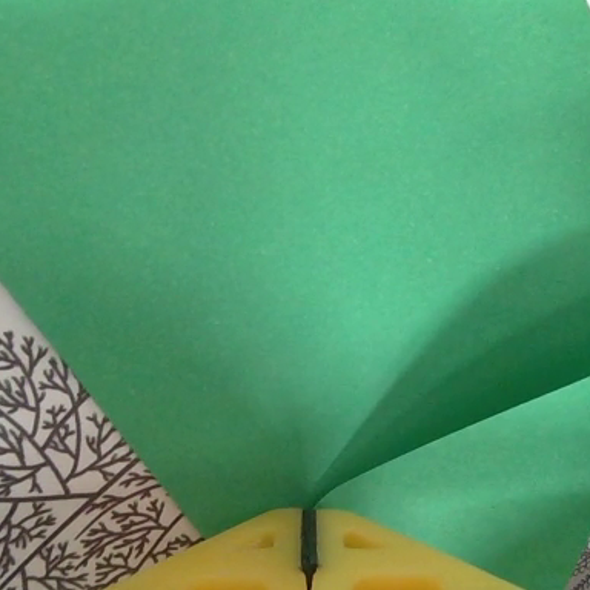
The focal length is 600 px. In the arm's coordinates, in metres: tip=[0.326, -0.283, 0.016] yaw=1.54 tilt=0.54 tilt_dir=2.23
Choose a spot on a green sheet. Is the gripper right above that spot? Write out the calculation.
Green sheet: pixel (344, 215)
Going straight down, the gripper lands at: (302, 533)
Error right in the picture ≈ 0.007 m
Error up in the picture ≈ 0.050 m
Picture right, in the arm's axes = (cos(yaw), sin(yaw)) = (cos(1.54), sin(1.54)) = (0.031, 1.000)
Picture up, in the arm's axes = (-sin(yaw), cos(yaw)) = (-1.000, 0.031)
Move = error right × picture right + error up × picture up = 0.007 × (0.031, 1.000) + 0.050 × (-1.000, 0.031) = (-0.050, 0.009) m
New position = tip + move = (0.326, -0.283) + (-0.050, 0.009) = (0.276, -0.274) m
Length of the move = √((-0.050)² + 0.009²) = 0.051 m
Lined up (within 0.02 m)? 0.051 ≥ 0.02, so no
